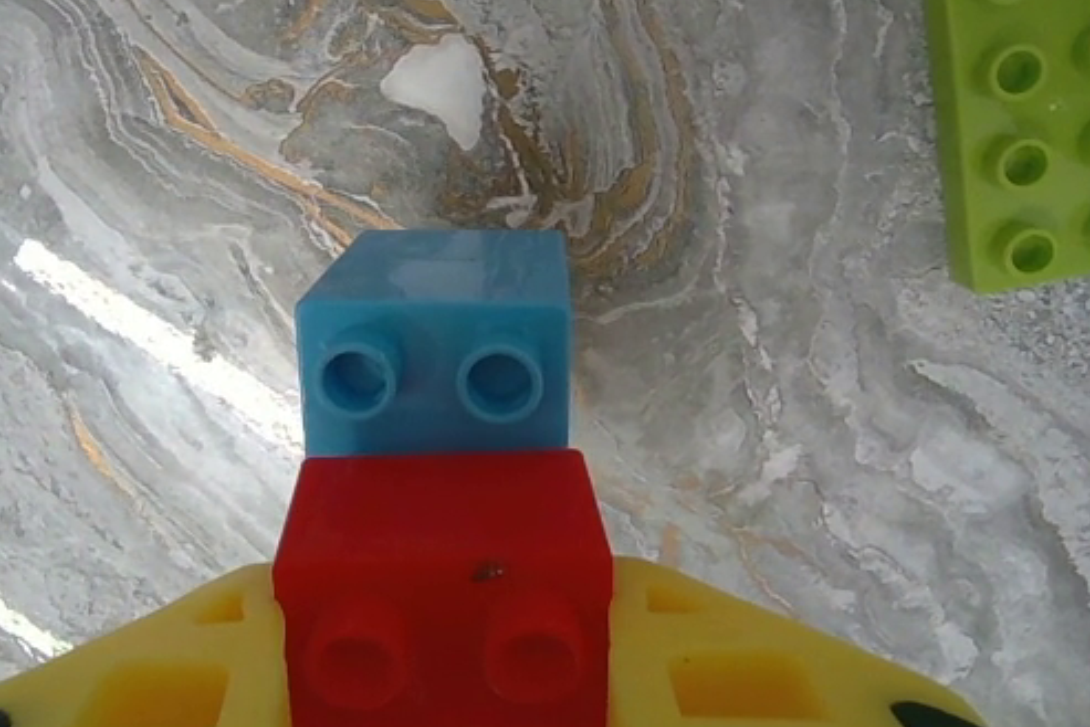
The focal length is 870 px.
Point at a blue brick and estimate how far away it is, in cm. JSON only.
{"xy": [438, 345], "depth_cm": 9.6}
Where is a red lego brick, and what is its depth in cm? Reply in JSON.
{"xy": [438, 604], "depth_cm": 8.1}
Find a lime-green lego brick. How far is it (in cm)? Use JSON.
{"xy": [1042, 96], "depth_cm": 14.7}
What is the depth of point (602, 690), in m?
0.065
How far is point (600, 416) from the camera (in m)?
0.181
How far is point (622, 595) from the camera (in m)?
0.082
